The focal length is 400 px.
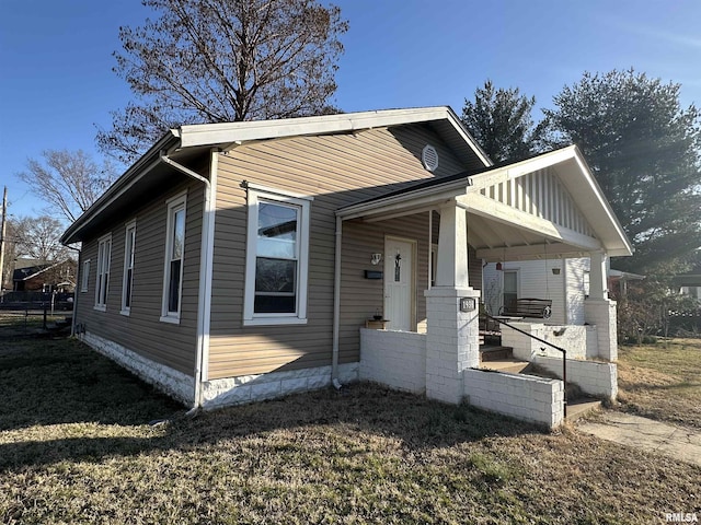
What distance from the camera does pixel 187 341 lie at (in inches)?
216

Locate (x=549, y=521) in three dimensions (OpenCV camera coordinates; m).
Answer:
(1.35, 1.76, 2.71)

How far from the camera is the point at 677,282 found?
26.9 meters

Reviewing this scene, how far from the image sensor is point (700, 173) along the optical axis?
776 inches

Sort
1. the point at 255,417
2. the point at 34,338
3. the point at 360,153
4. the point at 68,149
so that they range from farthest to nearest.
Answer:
the point at 68,149, the point at 34,338, the point at 360,153, the point at 255,417

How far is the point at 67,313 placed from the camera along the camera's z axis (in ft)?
85.3

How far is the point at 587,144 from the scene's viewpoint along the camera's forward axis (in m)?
22.3

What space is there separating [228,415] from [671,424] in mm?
5527

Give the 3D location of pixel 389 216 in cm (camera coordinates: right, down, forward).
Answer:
(63, -75, 644)

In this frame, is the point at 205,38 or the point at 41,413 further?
the point at 205,38

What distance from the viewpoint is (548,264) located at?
1588cm

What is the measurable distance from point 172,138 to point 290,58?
10.9m

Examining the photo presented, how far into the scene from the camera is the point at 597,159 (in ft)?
71.7

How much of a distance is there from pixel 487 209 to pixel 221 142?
373 centimetres

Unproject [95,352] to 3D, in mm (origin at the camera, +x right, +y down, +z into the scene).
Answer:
(-6406, 2273, 10031)

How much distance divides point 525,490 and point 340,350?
384 cm

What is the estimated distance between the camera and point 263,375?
18.6 feet

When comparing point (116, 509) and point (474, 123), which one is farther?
point (474, 123)

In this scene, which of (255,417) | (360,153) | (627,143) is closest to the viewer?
(255,417)

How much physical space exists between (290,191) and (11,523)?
15.5 feet

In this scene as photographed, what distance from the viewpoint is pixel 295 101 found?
48.3ft

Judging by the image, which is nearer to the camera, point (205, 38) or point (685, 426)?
point (685, 426)

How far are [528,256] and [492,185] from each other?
15.6ft
